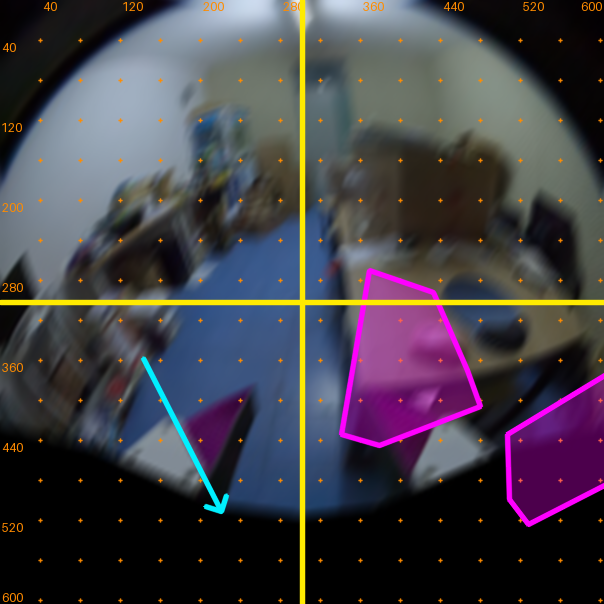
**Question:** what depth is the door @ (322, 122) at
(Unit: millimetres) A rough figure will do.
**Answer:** 2994

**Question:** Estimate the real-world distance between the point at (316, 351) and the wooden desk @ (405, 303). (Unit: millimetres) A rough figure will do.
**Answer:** 941

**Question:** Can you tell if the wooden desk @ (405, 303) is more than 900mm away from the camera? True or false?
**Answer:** False

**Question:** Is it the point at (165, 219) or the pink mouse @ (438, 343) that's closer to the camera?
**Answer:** pink mouse @ (438, 343)

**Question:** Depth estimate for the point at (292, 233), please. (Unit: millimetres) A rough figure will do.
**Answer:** 2806

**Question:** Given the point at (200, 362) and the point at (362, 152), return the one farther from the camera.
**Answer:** point at (200, 362)

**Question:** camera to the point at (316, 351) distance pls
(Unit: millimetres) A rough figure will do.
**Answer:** 1354

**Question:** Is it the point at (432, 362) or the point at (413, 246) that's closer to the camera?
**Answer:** point at (432, 362)

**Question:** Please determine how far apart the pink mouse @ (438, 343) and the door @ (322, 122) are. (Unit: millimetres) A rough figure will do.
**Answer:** 3983

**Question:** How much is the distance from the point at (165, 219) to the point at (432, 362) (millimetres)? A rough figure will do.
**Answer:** 2836

